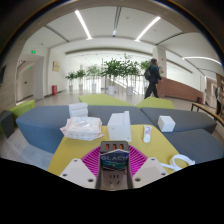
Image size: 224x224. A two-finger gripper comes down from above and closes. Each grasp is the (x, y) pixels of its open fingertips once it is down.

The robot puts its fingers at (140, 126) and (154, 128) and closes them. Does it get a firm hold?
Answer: No

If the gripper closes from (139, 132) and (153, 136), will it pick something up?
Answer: Yes

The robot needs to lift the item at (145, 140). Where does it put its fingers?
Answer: [[141, 132], [152, 134]]

